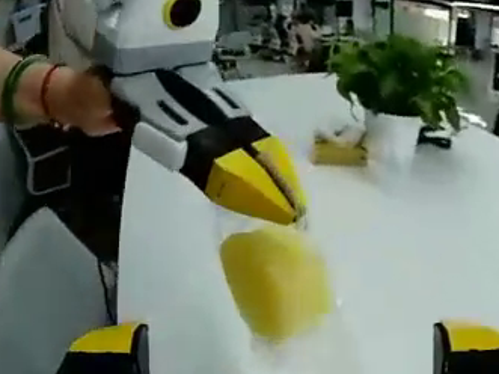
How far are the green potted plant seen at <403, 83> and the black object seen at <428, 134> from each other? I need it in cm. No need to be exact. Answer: 30
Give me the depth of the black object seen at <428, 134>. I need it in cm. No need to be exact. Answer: 89
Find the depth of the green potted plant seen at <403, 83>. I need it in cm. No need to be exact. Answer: 65
